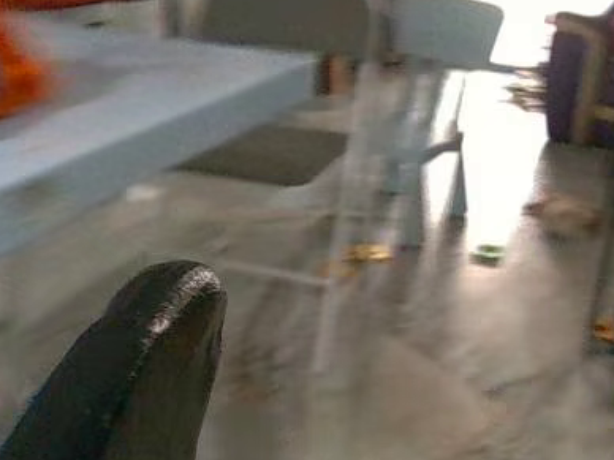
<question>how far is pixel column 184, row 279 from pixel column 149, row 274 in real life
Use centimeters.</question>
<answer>0.5</answer>
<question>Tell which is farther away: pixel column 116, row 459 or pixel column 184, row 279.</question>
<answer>pixel column 184, row 279</answer>
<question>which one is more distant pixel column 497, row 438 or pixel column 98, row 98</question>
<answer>pixel column 497, row 438</answer>
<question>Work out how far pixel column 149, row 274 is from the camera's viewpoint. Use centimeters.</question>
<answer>9.3</answer>
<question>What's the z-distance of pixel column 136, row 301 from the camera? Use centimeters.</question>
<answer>8.5</answer>
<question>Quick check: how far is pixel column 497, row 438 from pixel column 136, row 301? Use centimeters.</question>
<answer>112.0</answer>
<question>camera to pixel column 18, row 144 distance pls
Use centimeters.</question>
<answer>45.7</answer>
